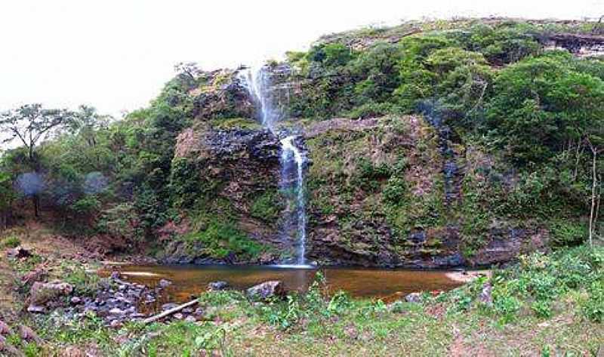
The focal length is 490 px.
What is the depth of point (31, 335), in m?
7.367
